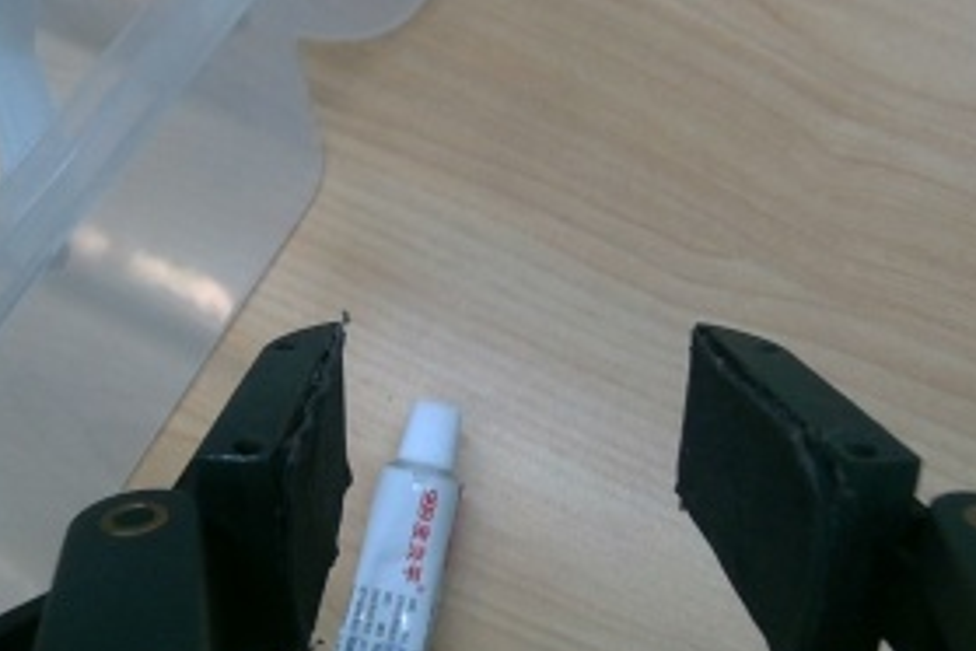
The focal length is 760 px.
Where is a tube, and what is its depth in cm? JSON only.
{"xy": [393, 610], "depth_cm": 17.9}
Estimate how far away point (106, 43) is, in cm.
25.2
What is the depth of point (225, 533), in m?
0.073
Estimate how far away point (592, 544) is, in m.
0.199
